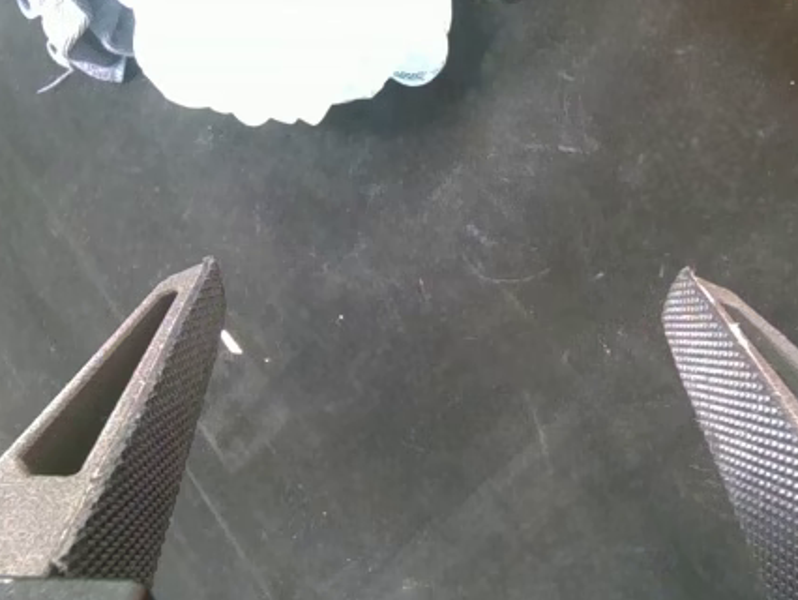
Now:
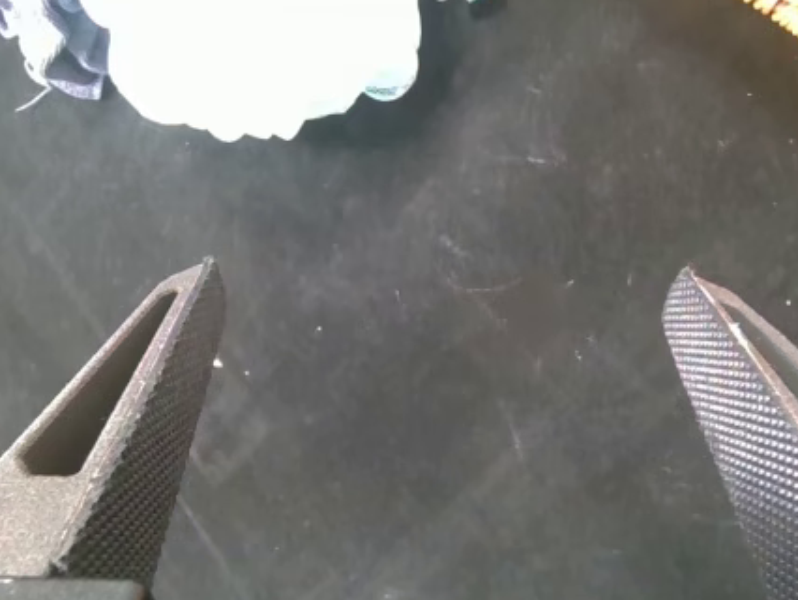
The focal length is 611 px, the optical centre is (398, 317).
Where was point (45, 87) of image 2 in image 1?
[68, 68]
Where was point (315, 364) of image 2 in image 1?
[337, 352]
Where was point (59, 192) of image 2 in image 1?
[80, 174]
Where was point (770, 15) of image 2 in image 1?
out of view
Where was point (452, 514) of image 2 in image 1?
[473, 506]
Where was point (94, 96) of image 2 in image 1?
[116, 78]
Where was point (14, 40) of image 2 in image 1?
[36, 20]
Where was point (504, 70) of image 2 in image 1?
[536, 55]
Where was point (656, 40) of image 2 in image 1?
[695, 25]
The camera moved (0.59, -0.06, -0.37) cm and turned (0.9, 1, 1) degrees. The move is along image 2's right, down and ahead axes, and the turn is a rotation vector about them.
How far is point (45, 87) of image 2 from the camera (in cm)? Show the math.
Match in image 1: (68, 68)
Lens distortion: small
With the camera's turn undone = (68, 68) rotated by (-0.9, -1, -1) degrees = (52, 83)
Parallax in x = 52 - 45 = 7 px, too small to triangulate
Depth by eye ≈ 35.1 cm
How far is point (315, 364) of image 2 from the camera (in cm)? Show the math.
Match in image 1: (337, 352)
Lens distortion: small
With the camera's turn undone = (337, 352) rotated by (-0.9, -1, -1) degrees = (327, 363)
Parallax in x = 327 - 315 = 12 px
Pixels from centre = 327 - 398 = -71 px
Depth = (focal length * move right - pixels from centre * move ahead) / parallax = (611 * 0.59 - (-71) * (-0.37)) / 12 = (360.49 - 26.27) / 12 = 334.22 / 12 = 27.9 cm
